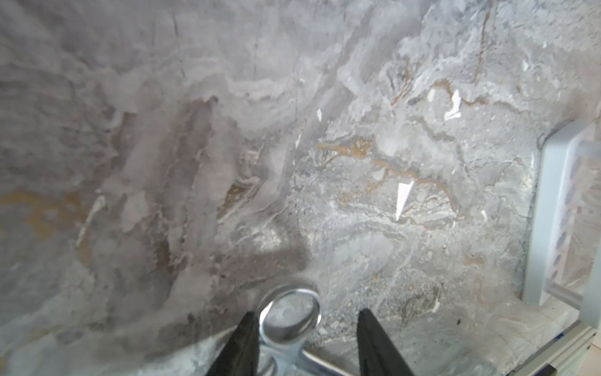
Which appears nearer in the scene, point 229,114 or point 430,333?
point 229,114

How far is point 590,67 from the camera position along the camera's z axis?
6.70 inches

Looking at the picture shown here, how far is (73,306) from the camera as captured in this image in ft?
0.246

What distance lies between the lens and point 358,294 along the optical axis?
129 millimetres

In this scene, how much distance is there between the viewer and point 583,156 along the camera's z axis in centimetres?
17.0

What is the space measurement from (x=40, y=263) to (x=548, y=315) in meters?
0.450

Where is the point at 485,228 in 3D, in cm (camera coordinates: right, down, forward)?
(12.7, 2.6, 16.9)

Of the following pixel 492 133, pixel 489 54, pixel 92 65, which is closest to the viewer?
pixel 92 65

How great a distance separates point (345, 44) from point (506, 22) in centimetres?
9.7

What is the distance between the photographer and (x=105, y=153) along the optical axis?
6.8 cm

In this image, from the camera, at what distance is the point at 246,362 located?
76 millimetres

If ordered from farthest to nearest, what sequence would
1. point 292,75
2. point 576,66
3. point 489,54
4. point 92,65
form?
1. point 576,66
2. point 489,54
3. point 292,75
4. point 92,65

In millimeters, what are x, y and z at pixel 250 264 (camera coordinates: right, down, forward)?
(-19, 27, 97)

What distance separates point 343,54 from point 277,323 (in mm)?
105

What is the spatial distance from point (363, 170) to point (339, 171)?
0.013 m

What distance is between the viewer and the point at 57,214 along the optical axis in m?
0.067

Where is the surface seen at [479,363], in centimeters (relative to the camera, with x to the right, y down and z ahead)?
(17.1, 15.6, 23.7)

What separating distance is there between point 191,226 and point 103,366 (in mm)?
51

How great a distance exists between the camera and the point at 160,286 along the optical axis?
0.084 m

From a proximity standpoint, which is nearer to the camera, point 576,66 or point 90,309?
point 90,309

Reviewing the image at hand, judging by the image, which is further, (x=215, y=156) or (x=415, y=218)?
(x=415, y=218)

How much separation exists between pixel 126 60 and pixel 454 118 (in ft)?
0.444

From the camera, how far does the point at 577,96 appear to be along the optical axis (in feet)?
0.571
